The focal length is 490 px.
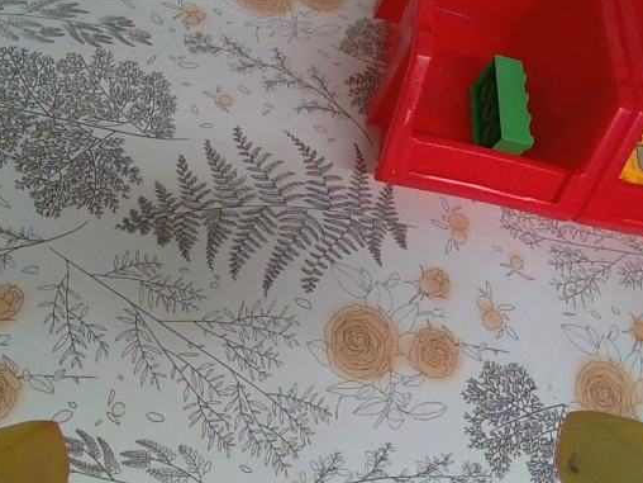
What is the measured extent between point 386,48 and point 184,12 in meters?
0.14

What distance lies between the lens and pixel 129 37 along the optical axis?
0.29 meters

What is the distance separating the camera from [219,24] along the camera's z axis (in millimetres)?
314

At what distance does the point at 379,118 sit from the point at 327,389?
0.16m

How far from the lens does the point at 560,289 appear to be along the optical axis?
302 millimetres

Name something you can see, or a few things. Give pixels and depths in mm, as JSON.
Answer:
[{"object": "green brick", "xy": [501, 105], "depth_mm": 301}]

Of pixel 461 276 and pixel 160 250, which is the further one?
pixel 461 276

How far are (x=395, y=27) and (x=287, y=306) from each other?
0.21 meters

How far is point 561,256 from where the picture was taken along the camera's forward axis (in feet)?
1.02

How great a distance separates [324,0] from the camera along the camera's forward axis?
34.5 centimetres

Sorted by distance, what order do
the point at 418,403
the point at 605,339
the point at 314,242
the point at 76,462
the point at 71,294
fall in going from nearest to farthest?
the point at 76,462
the point at 71,294
the point at 418,403
the point at 314,242
the point at 605,339

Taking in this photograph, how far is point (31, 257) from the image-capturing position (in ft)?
0.76

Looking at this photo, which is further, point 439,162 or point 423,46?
point 439,162

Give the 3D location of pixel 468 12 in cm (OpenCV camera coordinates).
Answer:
(10.7, -16.6, 36.6)

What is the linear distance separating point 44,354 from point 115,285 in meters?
0.04

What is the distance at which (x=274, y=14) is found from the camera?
32.9 centimetres

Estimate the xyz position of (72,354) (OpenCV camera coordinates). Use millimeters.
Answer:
(-114, 52, 219)

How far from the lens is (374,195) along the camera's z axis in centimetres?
29.4
